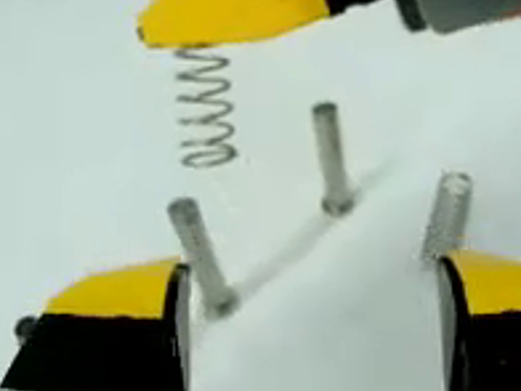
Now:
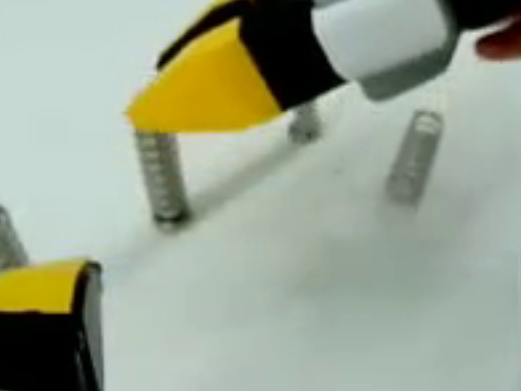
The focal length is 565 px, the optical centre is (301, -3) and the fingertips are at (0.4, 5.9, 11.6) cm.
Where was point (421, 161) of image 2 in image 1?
[453, 223]
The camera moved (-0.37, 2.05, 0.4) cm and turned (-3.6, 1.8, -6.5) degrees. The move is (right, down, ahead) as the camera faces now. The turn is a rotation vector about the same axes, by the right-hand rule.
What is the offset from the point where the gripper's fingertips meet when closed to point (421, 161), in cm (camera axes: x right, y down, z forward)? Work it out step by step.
Match in image 1: (453, 223)
Lens distortion: too large to triangulate
Depth by eye ≈ 23.0 cm
Right of the camera ≈ 5.1 cm
Down from the camera ≈ 7.0 cm
Offset = (right, down, depth) − fingertips = (5.1, 7.0, 23.0) − (0.4, 5.9, 11.6) = (4.7, 1.1, 11.4) cm
Would the fingertips close on that exact spot? no
